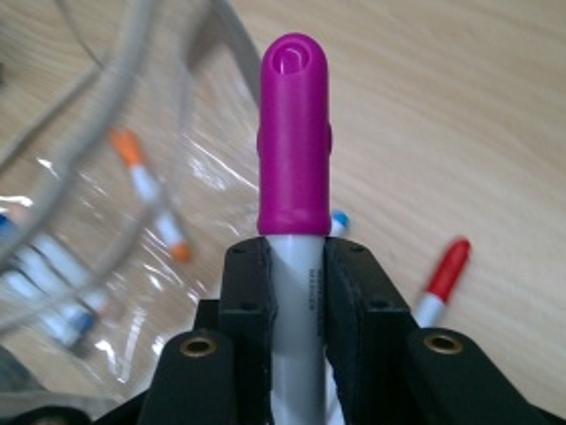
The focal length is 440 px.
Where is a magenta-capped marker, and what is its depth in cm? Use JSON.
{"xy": [296, 140], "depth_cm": 10.7}
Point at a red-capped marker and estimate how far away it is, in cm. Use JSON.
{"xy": [449, 268], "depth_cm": 28.6}
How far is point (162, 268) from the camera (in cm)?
33.1
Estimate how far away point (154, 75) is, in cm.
40.2
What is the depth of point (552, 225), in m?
0.30
